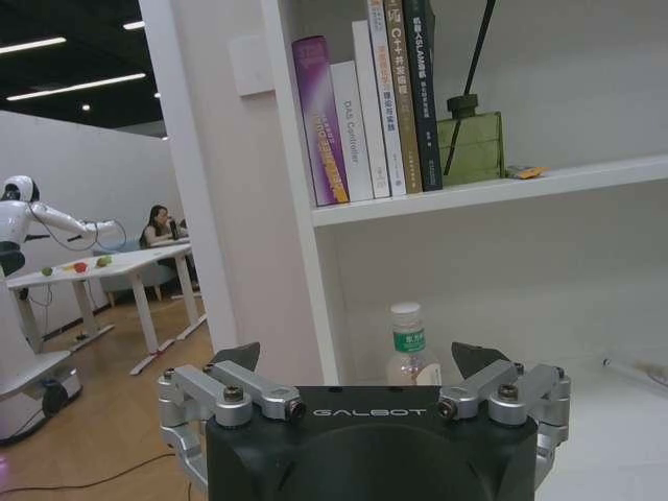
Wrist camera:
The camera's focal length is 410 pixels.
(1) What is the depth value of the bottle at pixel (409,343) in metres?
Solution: 0.528 m.
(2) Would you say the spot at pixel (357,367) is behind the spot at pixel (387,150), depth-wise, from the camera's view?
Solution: Yes.
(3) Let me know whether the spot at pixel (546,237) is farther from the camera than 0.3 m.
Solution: Yes.
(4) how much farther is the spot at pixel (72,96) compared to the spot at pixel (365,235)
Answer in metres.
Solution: 4.785 m.
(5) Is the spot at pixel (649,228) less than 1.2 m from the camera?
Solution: Yes.
